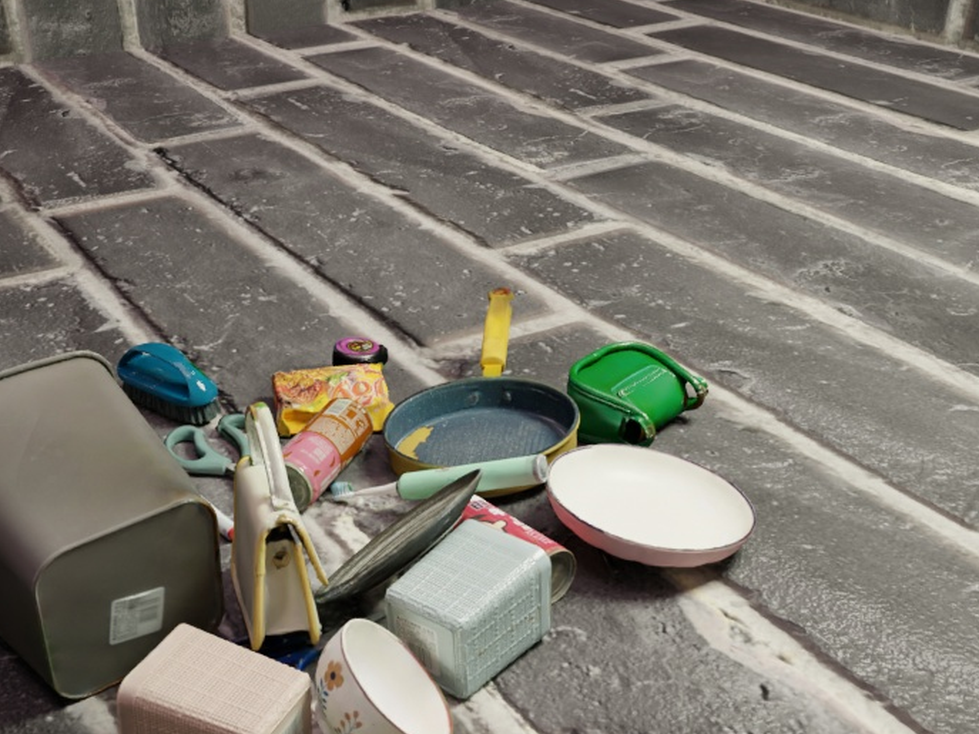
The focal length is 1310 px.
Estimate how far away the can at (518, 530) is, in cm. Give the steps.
Edges: (473, 496), (571, 586)
True size across the line of sight ≈ 11.6 cm
Apparent size = √((571 - 473)² + (586 - 496)²) = 133 px
Distance from the camera = focal length × true size / apparent size = 1310 × 11.6 / 133 = 114.3 cm
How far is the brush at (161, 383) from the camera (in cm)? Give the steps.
Edges: (128, 349), (208, 422)
True size across the line of sight ≈ 11.7 cm
Apparent size = √((208 - 128)² + (422 - 349)²) = 108 px
Distance from the camera = focal length × true size / apparent size = 1310 × 11.7 / 108 = 141.9 cm
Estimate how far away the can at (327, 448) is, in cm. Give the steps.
Edges: (290, 489), (368, 412)
True size across the line of sight ≈ 10.8 cm
Apparent size = √((368 - 290)² + (489 - 412)²) = 110 px
Distance from the camera = focal length × true size / apparent size = 1310 × 10.8 / 110 = 128.6 cm
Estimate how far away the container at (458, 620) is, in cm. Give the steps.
Edges: (416, 656), (540, 548)
True size across the line of sight ≈ 13.1 cm
Apparent size = √((540 - 416)² + (656 - 548)²) = 164 px
Distance from the camera = focal length × true size / apparent size = 1310 × 13.1 / 164 = 104.6 cm
